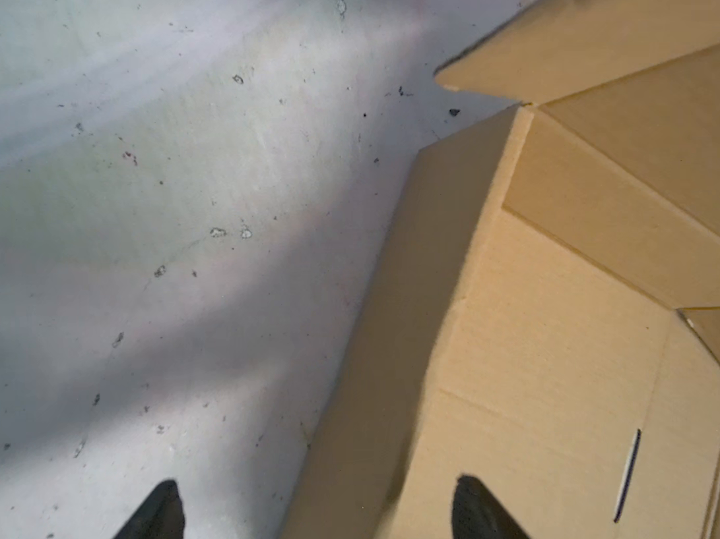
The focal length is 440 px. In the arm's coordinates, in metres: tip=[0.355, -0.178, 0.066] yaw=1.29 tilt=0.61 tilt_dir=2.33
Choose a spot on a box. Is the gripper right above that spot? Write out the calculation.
Box: pixel (717, 176)
Going straight down, the gripper lands at: (254, 417)
Gap right in the picture ≈ 0.103 m
Gap up in the picture ≈ 0.067 m
Picture right, in the arm's axes = (cos(yaw), sin(yaw)) = (cos(1.29), sin(1.29)) = (0.277, 0.961)
Picture up, in the arm's axes = (-sin(yaw), cos(yaw)) = (-0.961, 0.277)
Move = gap right · picture right + gap up · picture up = 0.103 · (0.277, 0.961) + 0.067 · (-0.961, 0.277) = (-0.036, 0.118) m
Goal = tip + move = (0.355, -0.178) + (-0.036, 0.118) = (0.319, -0.060) m
Length of the move = √((-0.036)² + 0.118²) = 0.123 m
Lined up (within 0.02 m)? 0.123 ≥ 0.02, so no
